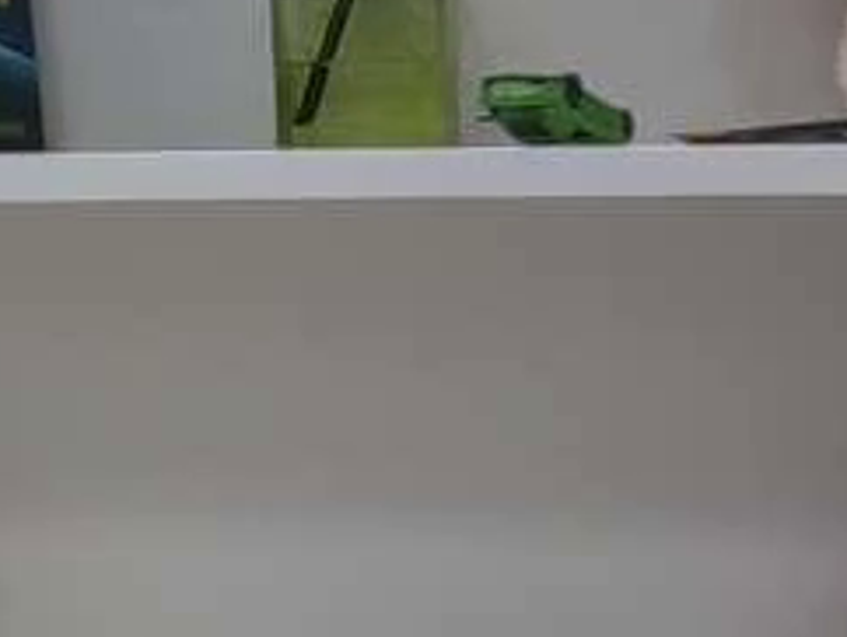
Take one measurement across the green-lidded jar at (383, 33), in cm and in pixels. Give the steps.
Actual size ≈ 9.3 cm
Endpoints: (274, 33), (453, 33)
Size in the image = 453 - 274 = 179 px
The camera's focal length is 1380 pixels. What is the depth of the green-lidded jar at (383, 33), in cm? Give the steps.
Depth = focal length * actual size / size in the image = 1380 * 9.3 / 179 = 71.7 cm
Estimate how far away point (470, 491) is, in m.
0.774
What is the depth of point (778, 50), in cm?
71.5
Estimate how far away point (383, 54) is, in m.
0.699
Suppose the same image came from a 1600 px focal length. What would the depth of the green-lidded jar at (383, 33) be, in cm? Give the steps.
Depth = focal length * actual size / size in the image = 1600 * 9.3 / 179 = 83.1 cm
